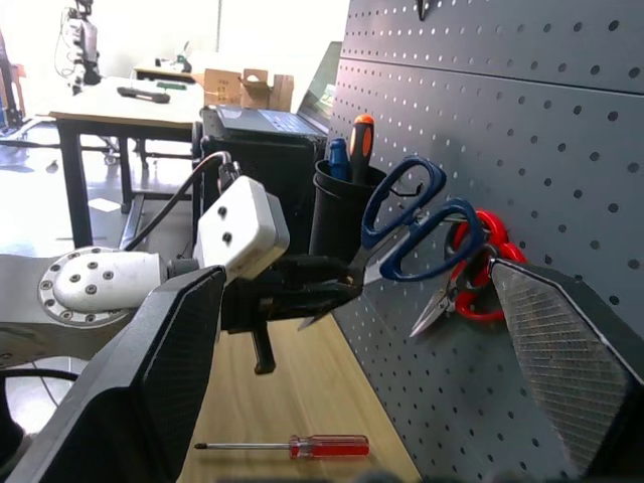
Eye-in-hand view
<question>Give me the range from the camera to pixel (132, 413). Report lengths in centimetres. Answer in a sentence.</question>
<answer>I'd say 6.2 cm.</answer>
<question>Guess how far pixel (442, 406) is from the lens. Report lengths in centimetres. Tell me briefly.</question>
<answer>37.5 cm or so.</answer>
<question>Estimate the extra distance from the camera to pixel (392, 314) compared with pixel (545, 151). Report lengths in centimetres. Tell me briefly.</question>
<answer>Something like 19.6 cm.</answer>
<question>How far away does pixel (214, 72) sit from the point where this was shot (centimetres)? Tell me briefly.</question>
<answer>About 123.4 cm.</answer>
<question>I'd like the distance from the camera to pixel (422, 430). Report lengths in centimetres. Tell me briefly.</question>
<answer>About 40.7 cm from the camera.</answer>
